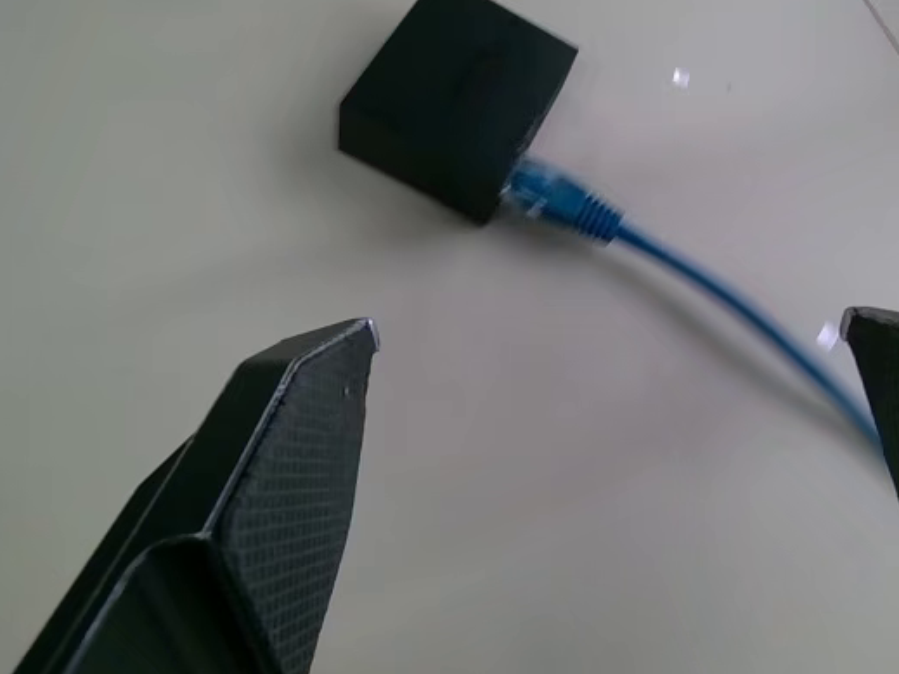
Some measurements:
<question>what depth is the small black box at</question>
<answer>187 millimetres.</answer>
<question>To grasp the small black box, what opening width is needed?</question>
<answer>48 millimetres.</answer>
